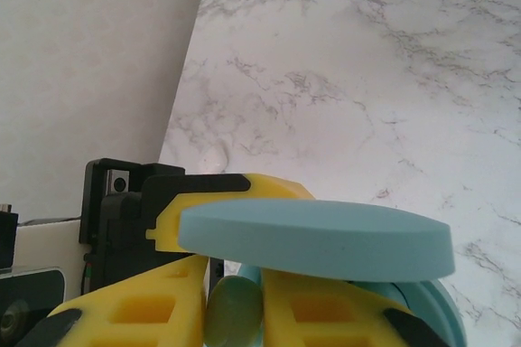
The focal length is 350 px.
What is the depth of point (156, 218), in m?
0.121
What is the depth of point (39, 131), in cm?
62.6
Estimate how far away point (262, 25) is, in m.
0.528
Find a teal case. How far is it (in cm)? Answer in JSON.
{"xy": [323, 239], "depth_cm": 5.6}
